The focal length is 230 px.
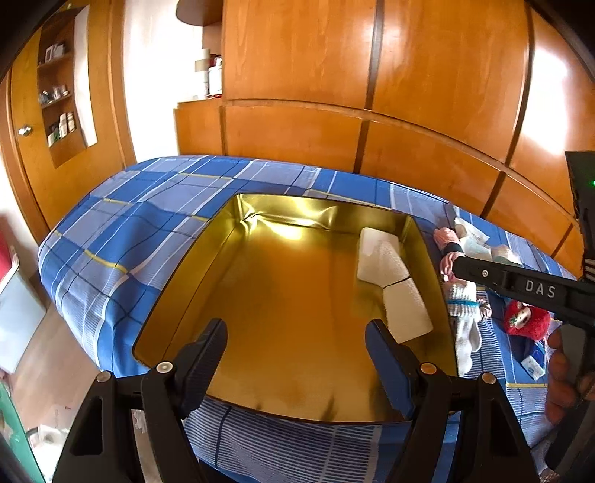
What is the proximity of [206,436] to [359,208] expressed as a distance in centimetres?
33.5

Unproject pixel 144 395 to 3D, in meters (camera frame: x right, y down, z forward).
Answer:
(-0.050, 0.045, 0.053)

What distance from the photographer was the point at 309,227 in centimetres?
35.0

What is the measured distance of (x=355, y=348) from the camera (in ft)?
0.706

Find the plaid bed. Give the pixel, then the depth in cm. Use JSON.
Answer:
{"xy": [123, 230], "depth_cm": 32.3}

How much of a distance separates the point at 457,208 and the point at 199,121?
2.466 ft

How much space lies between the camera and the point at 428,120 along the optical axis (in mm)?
380

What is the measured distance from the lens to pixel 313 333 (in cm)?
22.7

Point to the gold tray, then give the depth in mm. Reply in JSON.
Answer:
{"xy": [208, 275], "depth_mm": 275}

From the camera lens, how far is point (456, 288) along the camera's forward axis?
21.4 cm

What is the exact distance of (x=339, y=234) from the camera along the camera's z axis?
0.342 m

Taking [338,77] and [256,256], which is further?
[338,77]

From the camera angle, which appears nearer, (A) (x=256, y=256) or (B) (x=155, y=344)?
(B) (x=155, y=344)

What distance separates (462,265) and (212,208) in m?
0.384

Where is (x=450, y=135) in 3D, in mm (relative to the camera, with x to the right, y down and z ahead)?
(356, -286, 378)

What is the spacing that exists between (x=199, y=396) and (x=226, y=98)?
2.180 ft

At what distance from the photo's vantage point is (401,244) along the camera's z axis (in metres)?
0.324

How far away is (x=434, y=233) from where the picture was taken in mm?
349

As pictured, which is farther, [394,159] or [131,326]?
[394,159]
